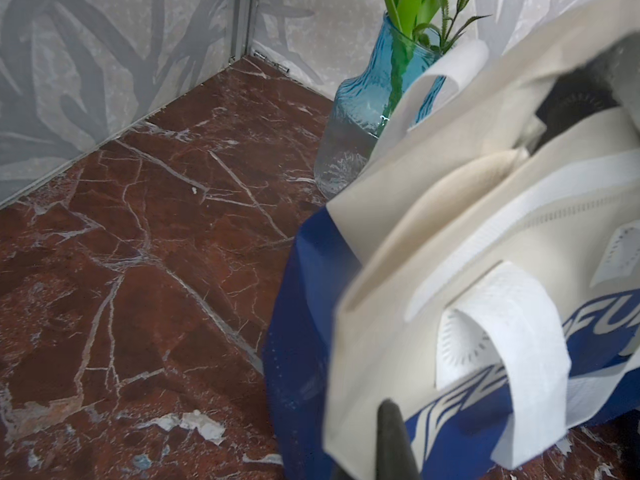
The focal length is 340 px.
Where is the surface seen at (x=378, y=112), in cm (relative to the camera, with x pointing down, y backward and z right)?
(-12.5, -34.3, 6.3)

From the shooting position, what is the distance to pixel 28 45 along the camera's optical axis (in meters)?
0.330

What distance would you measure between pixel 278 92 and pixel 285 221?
0.794ft

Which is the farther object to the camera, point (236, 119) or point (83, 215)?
point (236, 119)

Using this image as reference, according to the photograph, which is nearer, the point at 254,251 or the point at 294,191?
the point at 254,251

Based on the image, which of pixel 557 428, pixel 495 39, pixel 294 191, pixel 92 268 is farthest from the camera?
pixel 495 39

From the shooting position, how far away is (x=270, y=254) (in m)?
0.356

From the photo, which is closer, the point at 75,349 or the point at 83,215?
the point at 75,349

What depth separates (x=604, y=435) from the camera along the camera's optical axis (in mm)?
325

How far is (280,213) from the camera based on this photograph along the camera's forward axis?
1.281 feet

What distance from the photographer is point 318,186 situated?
42.7 cm

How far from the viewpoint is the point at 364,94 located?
0.346 metres

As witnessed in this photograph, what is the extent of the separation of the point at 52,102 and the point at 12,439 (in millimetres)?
283

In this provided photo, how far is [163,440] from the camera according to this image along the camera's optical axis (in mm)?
250

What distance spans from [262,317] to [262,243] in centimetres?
7.7

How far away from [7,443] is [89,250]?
0.430 feet

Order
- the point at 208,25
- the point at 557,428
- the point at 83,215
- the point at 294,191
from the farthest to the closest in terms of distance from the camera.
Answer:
the point at 208,25, the point at 294,191, the point at 83,215, the point at 557,428

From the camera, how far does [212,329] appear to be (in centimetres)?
30.0

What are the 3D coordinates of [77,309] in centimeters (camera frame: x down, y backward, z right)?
(4.8, -28.6, -17.5)

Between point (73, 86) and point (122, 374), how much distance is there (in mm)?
283

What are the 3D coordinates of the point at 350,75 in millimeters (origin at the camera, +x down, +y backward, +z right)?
(-260, -563, 55)

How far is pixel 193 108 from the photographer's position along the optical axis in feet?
1.489

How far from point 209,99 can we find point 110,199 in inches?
7.61
